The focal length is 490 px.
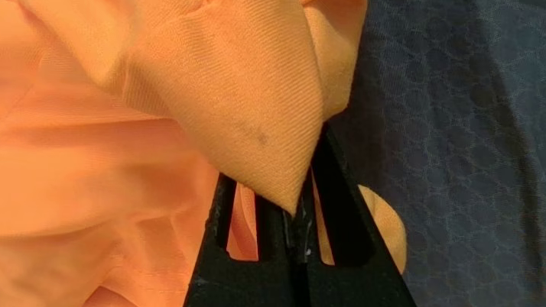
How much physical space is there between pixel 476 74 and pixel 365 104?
0.135ft

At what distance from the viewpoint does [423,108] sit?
192mm

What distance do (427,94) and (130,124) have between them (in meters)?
0.110

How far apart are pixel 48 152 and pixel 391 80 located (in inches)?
5.10

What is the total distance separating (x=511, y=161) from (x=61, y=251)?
0.166 metres

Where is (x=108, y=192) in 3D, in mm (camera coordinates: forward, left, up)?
(166, 57, -13)

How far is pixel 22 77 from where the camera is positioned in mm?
169

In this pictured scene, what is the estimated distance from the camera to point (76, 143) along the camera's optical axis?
0.544 ft

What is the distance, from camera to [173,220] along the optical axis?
17.6 centimetres

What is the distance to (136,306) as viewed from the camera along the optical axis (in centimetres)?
19.5

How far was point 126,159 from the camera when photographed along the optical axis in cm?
16.6

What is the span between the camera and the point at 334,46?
130 millimetres

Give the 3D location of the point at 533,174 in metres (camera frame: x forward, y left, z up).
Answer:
(0.184, -0.093, -0.007)

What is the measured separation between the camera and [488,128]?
0.609 ft
